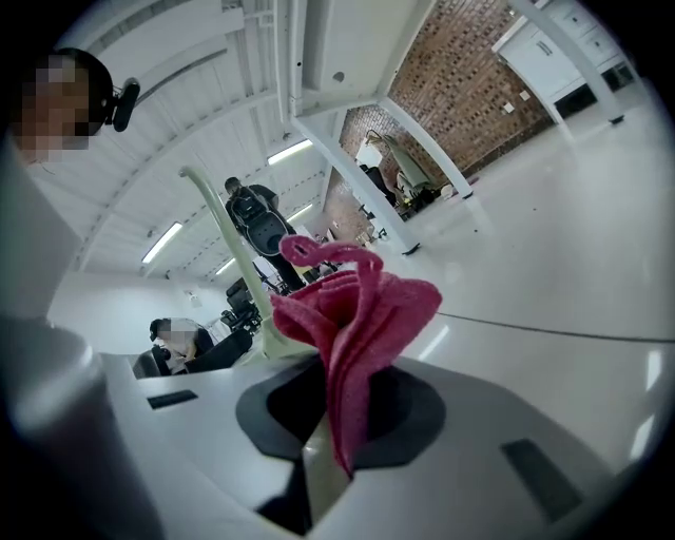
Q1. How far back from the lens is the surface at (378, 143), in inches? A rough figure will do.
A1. About 84 in.

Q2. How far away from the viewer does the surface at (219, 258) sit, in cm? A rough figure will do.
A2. Somewhere near 499 cm.

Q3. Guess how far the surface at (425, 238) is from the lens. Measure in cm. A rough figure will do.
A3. Roughly 53 cm from the viewpoint.

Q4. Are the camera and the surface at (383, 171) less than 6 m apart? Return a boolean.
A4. True

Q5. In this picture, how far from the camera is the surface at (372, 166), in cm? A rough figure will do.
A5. 247 cm from the camera.

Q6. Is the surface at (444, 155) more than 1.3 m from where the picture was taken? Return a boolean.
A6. False

